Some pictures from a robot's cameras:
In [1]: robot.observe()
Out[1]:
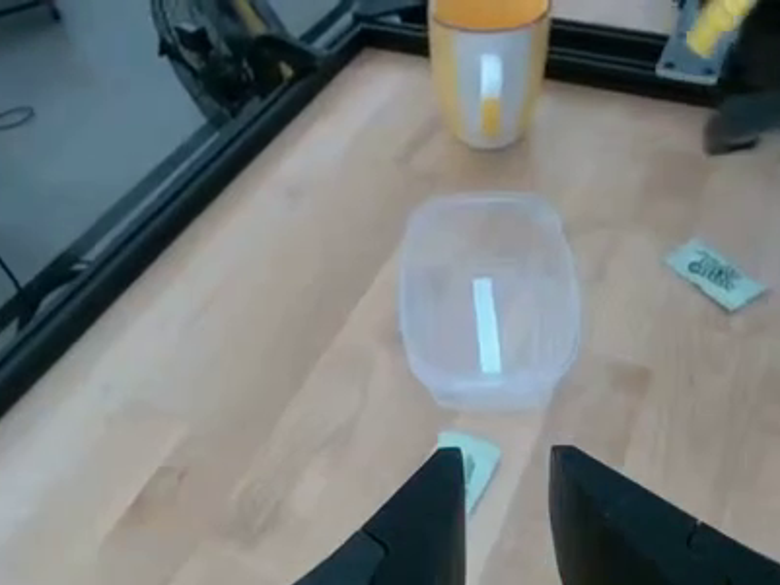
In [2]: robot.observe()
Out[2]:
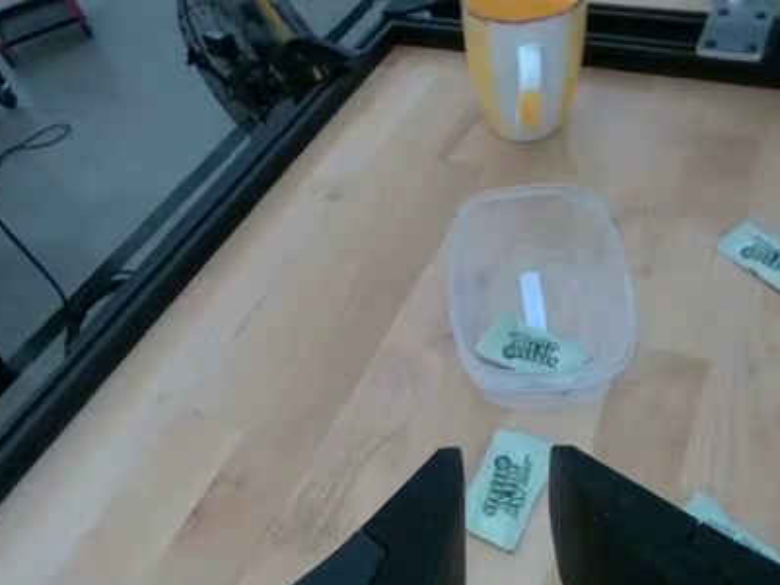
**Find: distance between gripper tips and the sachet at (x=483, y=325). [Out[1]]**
11.1 inches

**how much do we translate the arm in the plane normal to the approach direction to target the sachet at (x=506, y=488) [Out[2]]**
Right: 0.9 inches, then down: 4.7 inches

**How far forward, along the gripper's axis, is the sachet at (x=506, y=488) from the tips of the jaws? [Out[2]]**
7.2 inches

